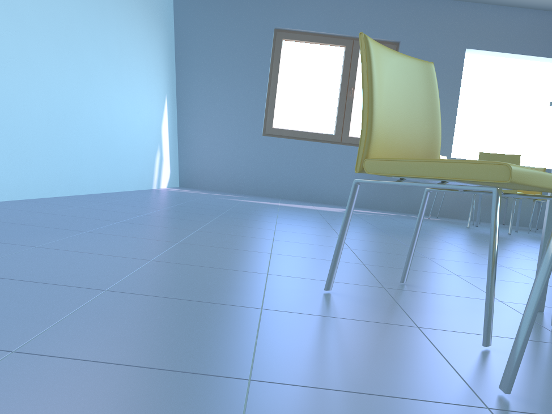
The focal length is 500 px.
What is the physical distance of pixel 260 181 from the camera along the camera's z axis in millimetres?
5955

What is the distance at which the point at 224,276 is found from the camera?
1421mm

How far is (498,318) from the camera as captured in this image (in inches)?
51.1

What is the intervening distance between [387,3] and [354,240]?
4135 mm

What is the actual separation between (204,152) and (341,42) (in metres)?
2.05

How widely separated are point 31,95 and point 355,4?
13.8ft

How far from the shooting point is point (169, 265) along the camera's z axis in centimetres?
147

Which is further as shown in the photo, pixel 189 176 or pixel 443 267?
pixel 189 176

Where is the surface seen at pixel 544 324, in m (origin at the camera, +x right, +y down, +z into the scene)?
(0.69, 0.30, 1.28)

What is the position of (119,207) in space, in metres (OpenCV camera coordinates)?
(-0.92, 0.00, 2.95)

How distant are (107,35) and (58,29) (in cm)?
75

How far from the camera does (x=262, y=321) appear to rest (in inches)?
40.8

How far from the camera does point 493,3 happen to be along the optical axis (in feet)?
18.8

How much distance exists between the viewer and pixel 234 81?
5882 millimetres

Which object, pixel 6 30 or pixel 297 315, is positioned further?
pixel 6 30

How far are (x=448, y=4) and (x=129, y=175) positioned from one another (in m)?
4.11

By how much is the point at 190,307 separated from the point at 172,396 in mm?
419

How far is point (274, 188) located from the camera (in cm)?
596

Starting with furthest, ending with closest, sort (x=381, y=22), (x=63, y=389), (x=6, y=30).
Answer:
(x=381, y=22)
(x=6, y=30)
(x=63, y=389)

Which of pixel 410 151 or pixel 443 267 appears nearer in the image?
pixel 410 151

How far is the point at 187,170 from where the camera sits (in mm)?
5959

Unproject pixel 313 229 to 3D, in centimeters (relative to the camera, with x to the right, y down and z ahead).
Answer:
(22, 13, 293)

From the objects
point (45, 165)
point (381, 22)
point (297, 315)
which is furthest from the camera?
point (381, 22)
